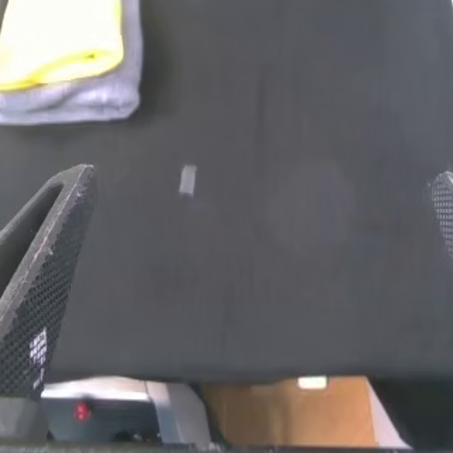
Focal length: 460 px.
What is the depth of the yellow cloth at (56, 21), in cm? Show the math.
Actual size ≈ 11.8 cm
Edges: (1, 21), (120, 23)
Apparent size = √((120 − 1)² + (23 − 21)²) = 119 px
Depth = focal length × actual size / apparent size = 460 × 11.8 / 119 = 45.6 cm
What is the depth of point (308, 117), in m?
0.470
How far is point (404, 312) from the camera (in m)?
0.388
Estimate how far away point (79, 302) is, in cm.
41.3
